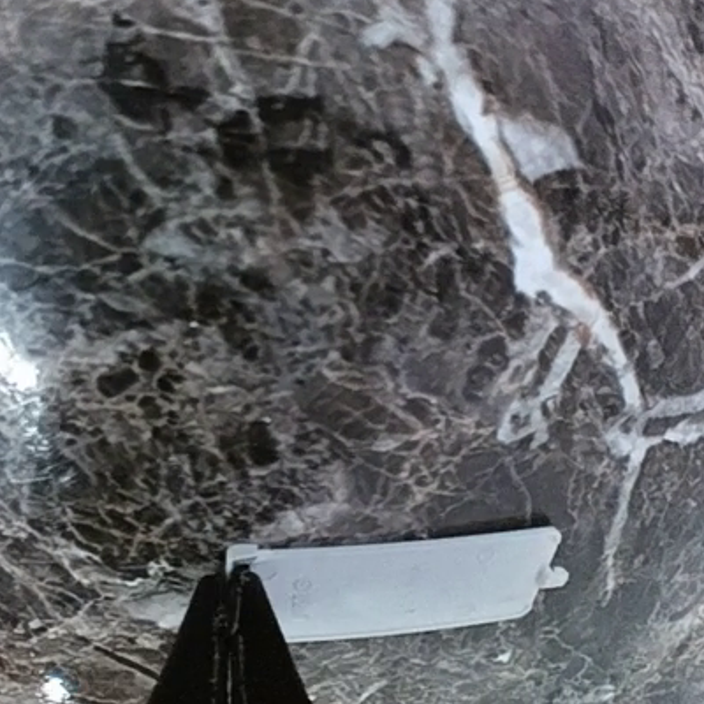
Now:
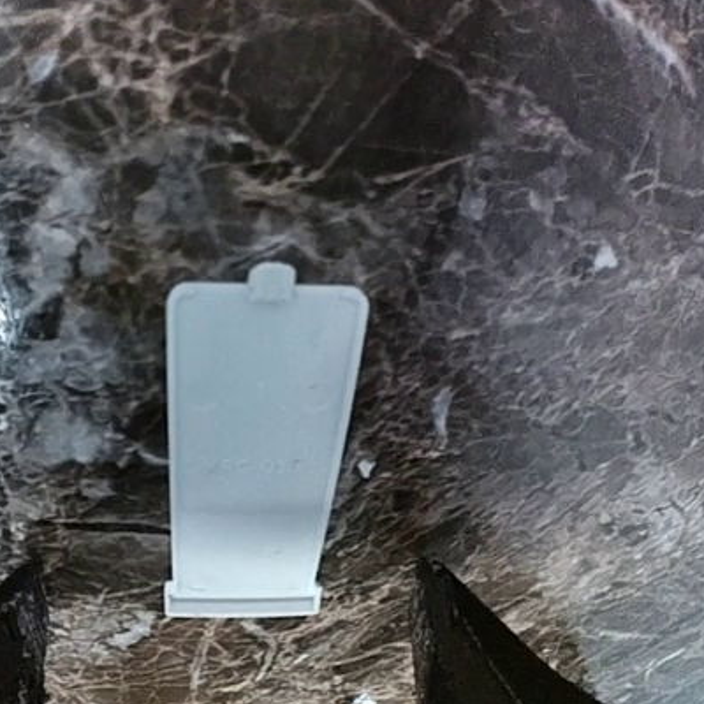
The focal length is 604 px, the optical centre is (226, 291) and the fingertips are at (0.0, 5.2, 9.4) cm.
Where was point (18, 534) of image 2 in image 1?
[51, 634]
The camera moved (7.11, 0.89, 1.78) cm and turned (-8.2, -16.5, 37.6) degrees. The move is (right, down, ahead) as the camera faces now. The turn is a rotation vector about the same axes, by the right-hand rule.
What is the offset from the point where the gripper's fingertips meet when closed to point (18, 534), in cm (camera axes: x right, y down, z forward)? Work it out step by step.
Same point in image 1: (51, 634)
Lens distortion: significant, but it mostly cancels in the depth
With the camera's turn undone = (51, 634) rotated by (8.2, 16.5, -37.6) degrees = (426, 514)
Shift in x = 426 - 18 = 408 px
Pixels from centre = 426 - 226 = 200 px
Depth = (focal length * move right - pixels from centre * move ahead) / shift = (604 * 7.11 - 200 * 1.78) / 408 = (4294.44 - 356) / 408 = 3938.44 / 408 = 9.7 cm
Right of the camera ≈ -3.7 cm
Down from the camera ≈ 4.3 cm
From the fingertips = (right, down, depth) - fingertips = (-3.7, 4.3, 9.7) - (0.0, 5.2, 9.4) = (-3.7, -0.9, 0.3) cm
If I closed now, would that point be between the fingertips? maybe
